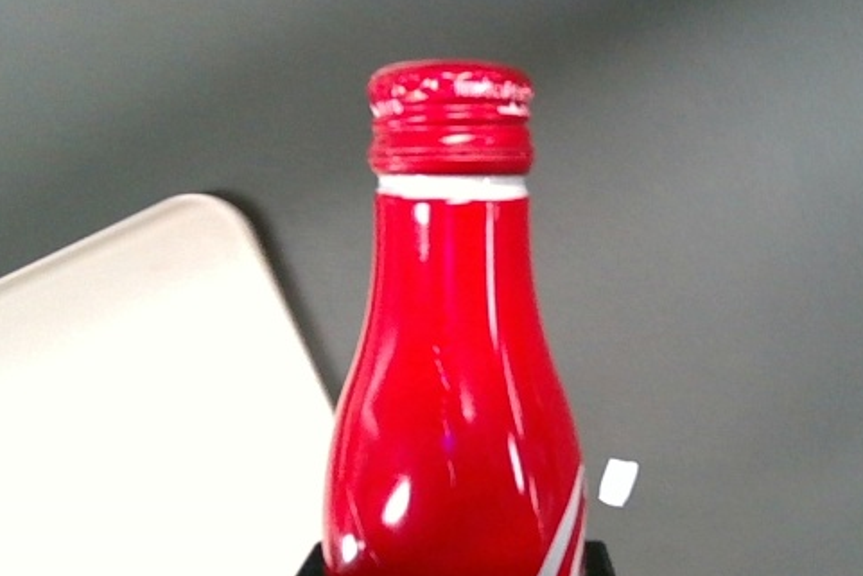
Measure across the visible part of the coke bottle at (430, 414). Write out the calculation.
Physical size: about 4.0 cm
Endpoints: (338, 414), (569, 414)
Size in the image = 569 - 338 = 231 px
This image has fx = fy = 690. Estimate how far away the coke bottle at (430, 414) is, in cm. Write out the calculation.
Distance from the camera = focal length * physical size / size in the image = 690 * 4.0 / 231 = 11.9 cm
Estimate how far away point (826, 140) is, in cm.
38.2
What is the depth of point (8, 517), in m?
0.462
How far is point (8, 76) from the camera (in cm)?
41.5
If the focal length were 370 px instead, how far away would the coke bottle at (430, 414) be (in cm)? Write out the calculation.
Distance from the camera = focal length * physical size / size in the image = 370 * 4.0 / 231 = 6.4 cm
